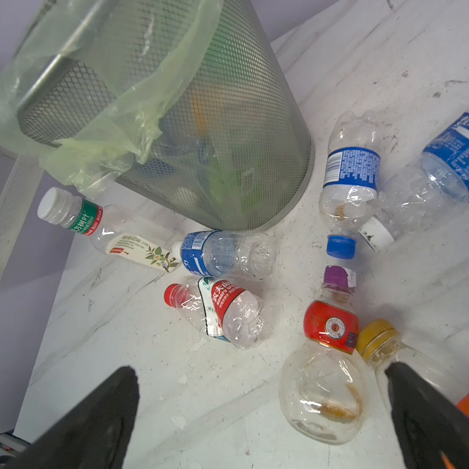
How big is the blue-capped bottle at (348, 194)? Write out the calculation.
Real size ≈ 15.5 cm
Opposite edges: (341, 258), (357, 117)
Apparent size = √((357 - 341)² + (258 - 117)²) = 142 px
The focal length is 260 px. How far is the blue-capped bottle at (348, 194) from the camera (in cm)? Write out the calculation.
Distance = focal length × real size / apparent size = 260 × 15.5 / 142 = 28.4 cm
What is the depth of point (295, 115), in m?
0.327
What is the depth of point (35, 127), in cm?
16.6
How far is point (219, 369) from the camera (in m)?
0.346
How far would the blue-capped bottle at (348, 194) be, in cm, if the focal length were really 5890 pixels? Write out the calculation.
Distance = focal length × real size / apparent size = 5890 × 15.5 / 142 = 642.9 cm
